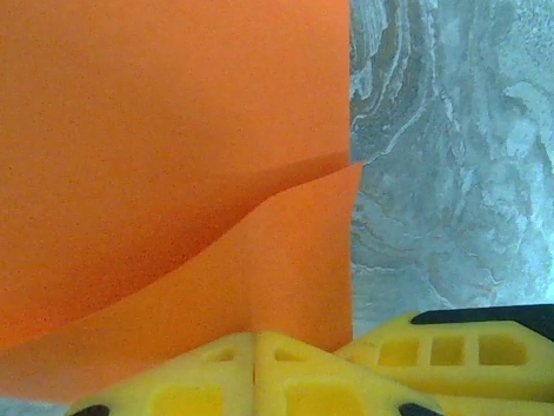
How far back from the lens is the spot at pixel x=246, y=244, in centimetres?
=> Roughly 9.3 centimeters
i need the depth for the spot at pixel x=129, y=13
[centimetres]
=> Roughly 6.9 centimeters
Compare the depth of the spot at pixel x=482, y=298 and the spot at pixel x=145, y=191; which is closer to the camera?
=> The spot at pixel x=145, y=191
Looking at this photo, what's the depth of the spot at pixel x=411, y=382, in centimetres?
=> Roughly 11.3 centimeters
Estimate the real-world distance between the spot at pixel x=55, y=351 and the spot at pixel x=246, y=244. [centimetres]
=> Roughly 3.9 centimeters
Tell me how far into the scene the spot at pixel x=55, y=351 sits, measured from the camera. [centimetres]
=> Roughly 7.6 centimeters
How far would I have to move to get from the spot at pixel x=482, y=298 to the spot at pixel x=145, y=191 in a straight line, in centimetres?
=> Roughly 16.5 centimeters
